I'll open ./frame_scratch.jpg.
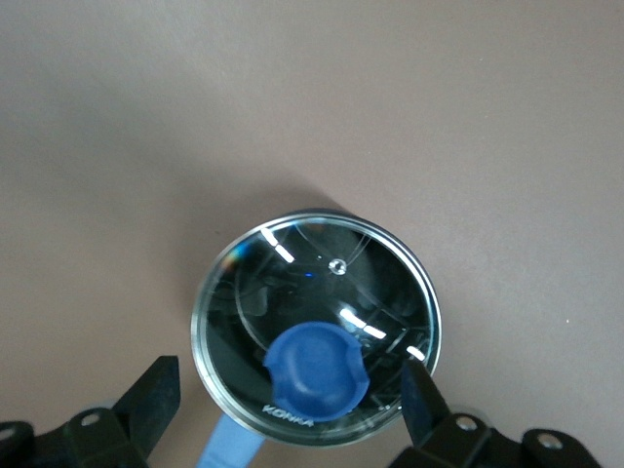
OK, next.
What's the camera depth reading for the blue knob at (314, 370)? Approx. 21.6 cm
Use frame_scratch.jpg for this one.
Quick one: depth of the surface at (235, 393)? Approx. 27.1 cm
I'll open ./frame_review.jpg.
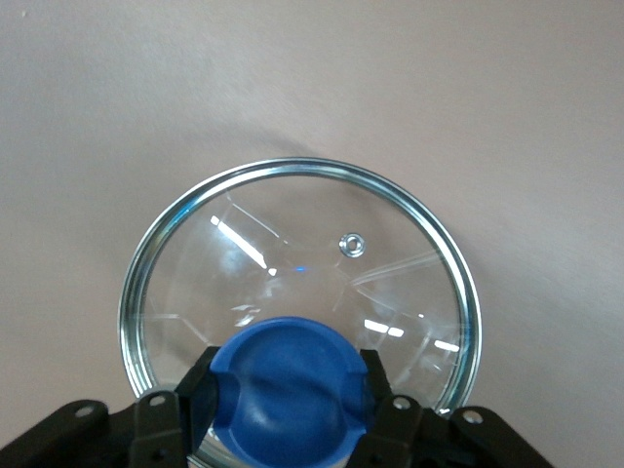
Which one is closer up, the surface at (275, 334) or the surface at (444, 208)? The surface at (275, 334)
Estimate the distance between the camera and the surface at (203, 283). Approx. 24.8 cm
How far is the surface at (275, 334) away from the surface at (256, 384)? Approx. 1.9 cm
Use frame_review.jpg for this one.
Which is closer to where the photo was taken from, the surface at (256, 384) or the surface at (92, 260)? The surface at (256, 384)
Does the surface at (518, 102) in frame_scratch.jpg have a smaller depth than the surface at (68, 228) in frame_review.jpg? No
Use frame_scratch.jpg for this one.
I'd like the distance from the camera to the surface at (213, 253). Approx. 33.5 cm
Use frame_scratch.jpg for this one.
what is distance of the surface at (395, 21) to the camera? Approx. 30.3 cm
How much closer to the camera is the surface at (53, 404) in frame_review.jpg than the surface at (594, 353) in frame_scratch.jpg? 5.7 cm
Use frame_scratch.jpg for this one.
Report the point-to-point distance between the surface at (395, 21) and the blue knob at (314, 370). Approx. 27.4 cm
